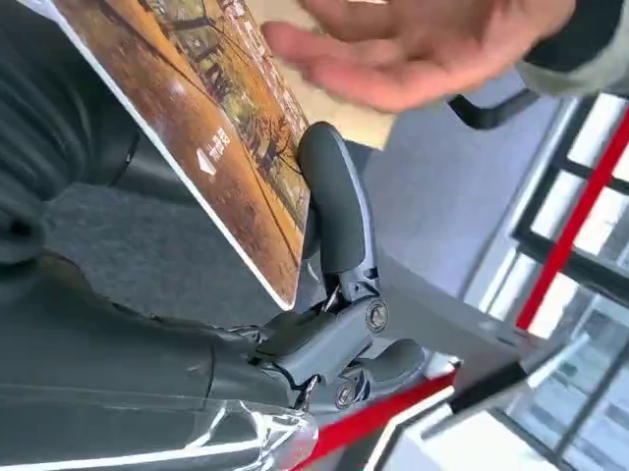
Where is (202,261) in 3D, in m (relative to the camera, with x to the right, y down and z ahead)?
(-0.383, 0.091, 1.510)

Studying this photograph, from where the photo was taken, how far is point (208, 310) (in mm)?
1654

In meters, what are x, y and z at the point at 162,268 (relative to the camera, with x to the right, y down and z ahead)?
(-0.488, 0.107, 1.419)

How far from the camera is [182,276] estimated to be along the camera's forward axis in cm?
148.7

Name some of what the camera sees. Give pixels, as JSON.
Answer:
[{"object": "card", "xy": [199, 129]}]

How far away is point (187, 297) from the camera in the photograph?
5.095 feet

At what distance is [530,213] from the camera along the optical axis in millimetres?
3276

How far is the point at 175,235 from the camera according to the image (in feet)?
4.54

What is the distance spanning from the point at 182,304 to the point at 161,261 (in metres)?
0.22

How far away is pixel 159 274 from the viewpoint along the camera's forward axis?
142.4 centimetres

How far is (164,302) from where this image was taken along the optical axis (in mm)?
1497

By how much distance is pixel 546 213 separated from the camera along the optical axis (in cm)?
324.1

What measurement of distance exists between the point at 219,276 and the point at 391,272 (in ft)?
2.13
